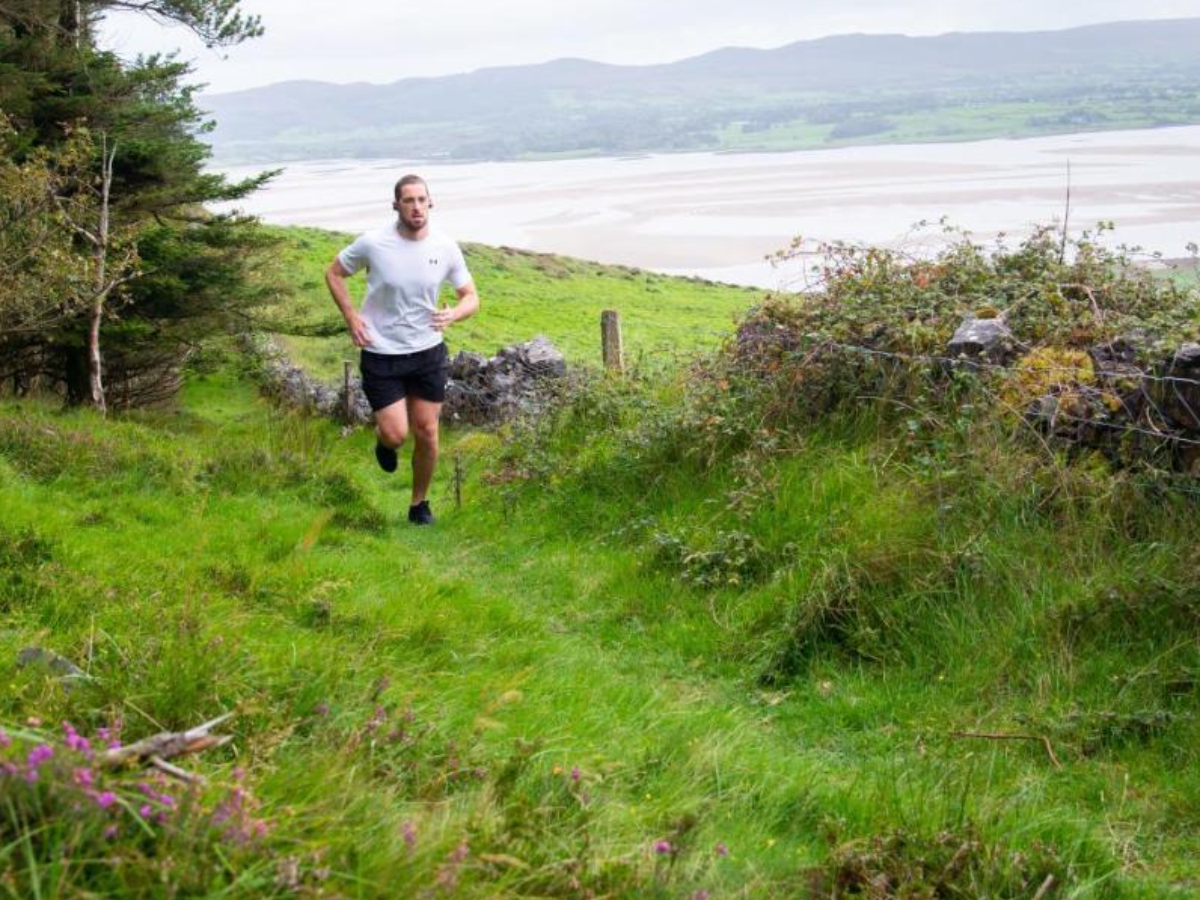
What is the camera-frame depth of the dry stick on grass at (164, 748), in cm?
263.1
